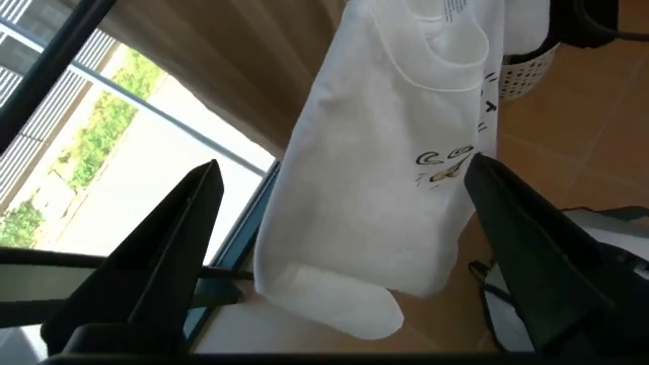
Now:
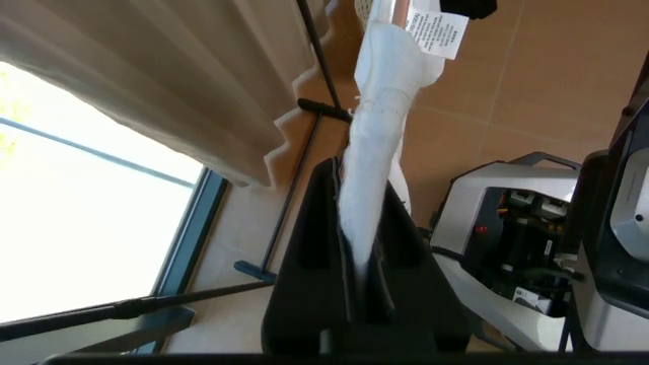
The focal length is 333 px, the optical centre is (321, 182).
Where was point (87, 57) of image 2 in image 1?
[193, 49]
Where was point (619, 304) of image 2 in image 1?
out of view
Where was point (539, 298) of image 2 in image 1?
out of view
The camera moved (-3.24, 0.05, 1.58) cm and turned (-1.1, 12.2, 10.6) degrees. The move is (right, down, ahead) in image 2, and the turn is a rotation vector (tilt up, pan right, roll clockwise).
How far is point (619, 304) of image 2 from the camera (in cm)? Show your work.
Match in image 1: out of view, so can't triangulate
Depth: about 35.3 cm
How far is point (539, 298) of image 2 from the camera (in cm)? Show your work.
Match in image 1: out of view, so can't triangulate
Depth: about 99.0 cm
